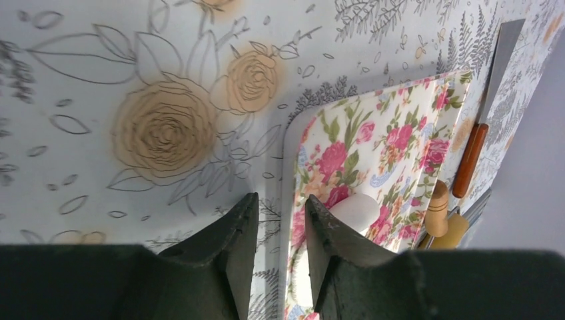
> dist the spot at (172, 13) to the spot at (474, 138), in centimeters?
41.2 cm.
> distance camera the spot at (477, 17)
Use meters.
0.250 m.
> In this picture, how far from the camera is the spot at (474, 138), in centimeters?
38.2 cm.
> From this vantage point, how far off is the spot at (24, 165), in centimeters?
8.2 cm.
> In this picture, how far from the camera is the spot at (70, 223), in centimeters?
9.7 cm.
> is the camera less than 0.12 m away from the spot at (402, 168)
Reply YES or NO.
NO.
